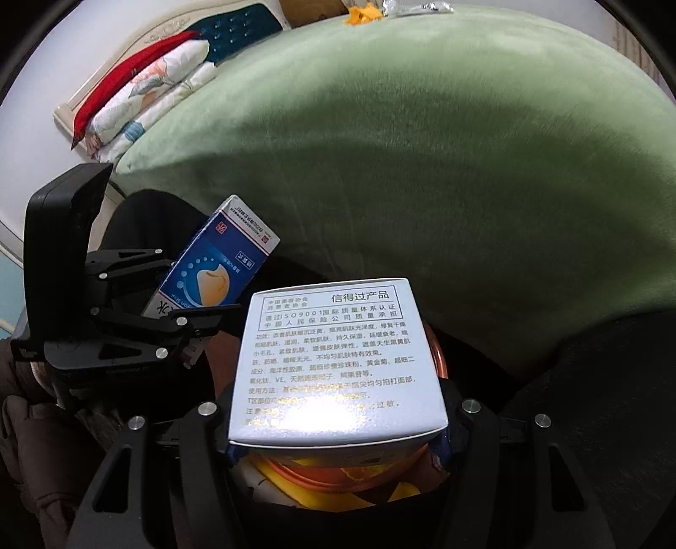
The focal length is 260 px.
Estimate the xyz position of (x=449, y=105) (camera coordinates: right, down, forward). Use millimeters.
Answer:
(44, -75, 76)

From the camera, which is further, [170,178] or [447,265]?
[170,178]

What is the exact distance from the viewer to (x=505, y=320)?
15.1cm

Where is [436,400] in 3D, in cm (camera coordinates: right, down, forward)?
(2.9, 3.2, 6.9)

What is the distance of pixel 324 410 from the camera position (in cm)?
7.0

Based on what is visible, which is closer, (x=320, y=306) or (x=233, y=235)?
(x=320, y=306)

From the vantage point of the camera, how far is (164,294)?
0.476 ft

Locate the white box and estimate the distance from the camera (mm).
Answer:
(338, 362), 79 mm

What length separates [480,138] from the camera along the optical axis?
3.08 inches

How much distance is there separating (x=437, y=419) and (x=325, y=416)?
32 mm

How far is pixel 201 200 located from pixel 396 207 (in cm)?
28.5

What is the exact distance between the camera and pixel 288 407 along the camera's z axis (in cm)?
7.1

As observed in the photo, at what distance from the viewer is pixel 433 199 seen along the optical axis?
0.119m

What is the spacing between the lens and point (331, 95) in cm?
10.5

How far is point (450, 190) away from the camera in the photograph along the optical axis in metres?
0.108

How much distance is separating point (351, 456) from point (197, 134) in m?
0.293

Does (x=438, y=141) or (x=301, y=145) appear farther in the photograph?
(x=301, y=145)

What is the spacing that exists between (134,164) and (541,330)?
0.744 m
